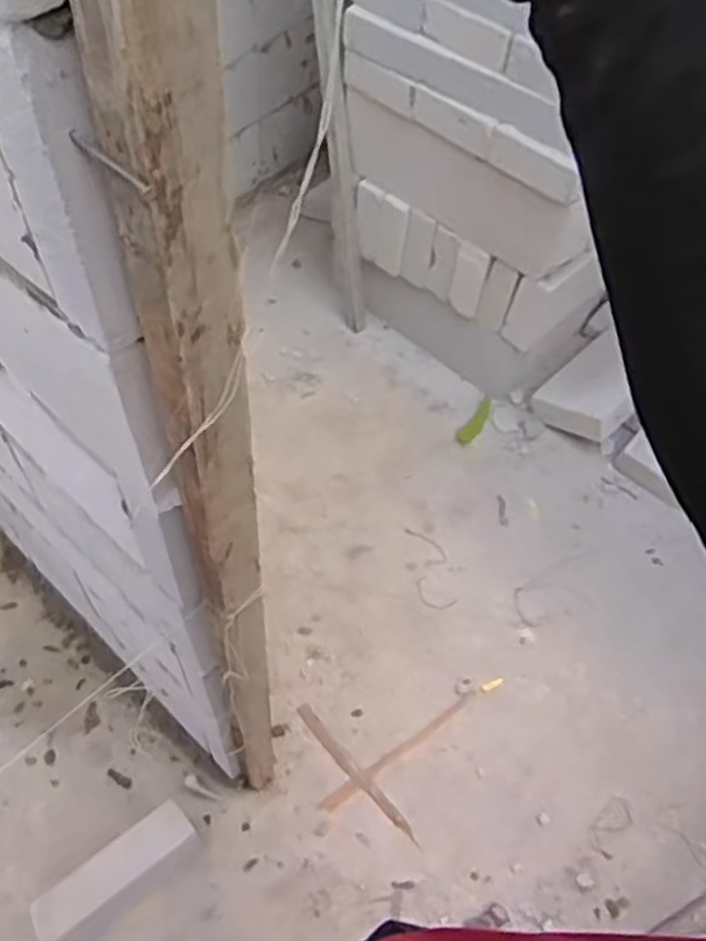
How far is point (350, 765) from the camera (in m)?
1.57
